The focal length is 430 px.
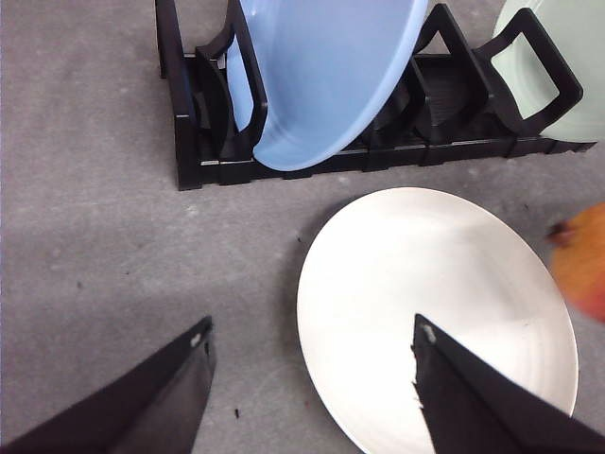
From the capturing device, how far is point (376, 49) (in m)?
0.232

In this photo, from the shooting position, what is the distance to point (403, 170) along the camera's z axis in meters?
0.377

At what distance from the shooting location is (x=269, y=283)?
30.1cm

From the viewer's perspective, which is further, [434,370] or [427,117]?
[427,117]

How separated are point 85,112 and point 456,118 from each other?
29.2cm

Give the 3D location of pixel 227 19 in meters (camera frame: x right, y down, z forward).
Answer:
(-0.066, -0.156, 0.325)

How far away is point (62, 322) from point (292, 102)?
0.683 feet

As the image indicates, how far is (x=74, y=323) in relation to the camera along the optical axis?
258 millimetres

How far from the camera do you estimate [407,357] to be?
29.6cm

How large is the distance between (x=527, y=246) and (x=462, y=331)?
8.9 cm

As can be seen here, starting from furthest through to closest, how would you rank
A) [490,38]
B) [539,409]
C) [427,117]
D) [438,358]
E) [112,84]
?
1. [490,38]
2. [427,117]
3. [112,84]
4. [438,358]
5. [539,409]

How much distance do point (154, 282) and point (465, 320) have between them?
22.3 centimetres

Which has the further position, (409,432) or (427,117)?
(427,117)

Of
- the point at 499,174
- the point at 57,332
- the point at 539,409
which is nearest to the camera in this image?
the point at 539,409

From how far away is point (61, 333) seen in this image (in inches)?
10.00

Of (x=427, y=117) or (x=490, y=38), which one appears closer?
(x=427, y=117)

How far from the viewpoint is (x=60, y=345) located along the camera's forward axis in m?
0.251

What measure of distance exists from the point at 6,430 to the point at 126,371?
0.211 ft

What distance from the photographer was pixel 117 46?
1.177 feet

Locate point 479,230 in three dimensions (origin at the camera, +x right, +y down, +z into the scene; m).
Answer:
(0.133, 0.003, 0.348)

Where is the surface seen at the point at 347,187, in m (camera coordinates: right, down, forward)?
(0.027, -0.032, 0.355)

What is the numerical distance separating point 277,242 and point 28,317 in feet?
0.523

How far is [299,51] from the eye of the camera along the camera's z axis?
1.027 ft
